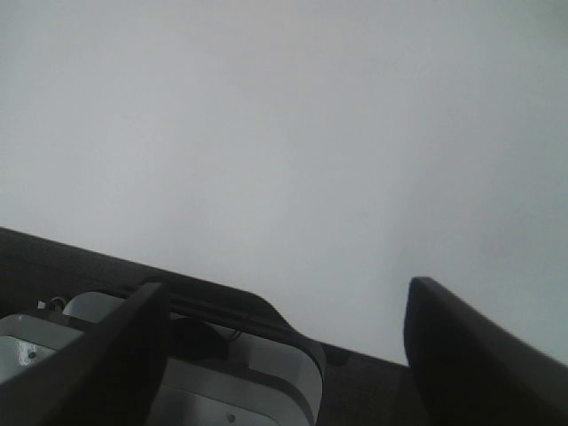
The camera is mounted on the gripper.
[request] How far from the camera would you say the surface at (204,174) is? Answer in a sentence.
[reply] The z-distance from the camera to the surface at (204,174) is 39.8 cm.
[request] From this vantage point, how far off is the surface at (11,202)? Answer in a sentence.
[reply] The estimated depth of the surface at (11,202) from the camera is 42.4 cm.
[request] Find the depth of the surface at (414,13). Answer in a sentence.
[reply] From where the picture was taken, the surface at (414,13) is about 37.8 cm away.
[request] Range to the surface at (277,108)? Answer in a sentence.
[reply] From the look of it, the surface at (277,108) is 39.1 cm from the camera.
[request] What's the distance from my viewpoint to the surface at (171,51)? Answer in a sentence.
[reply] The distance from the camera to the surface at (171,51) is 40.7 cm.
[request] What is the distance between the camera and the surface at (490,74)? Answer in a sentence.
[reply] In camera coordinates, the surface at (490,74) has a depth of 36.7 cm.
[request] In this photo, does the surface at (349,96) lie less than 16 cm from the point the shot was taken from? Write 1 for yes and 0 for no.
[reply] 0
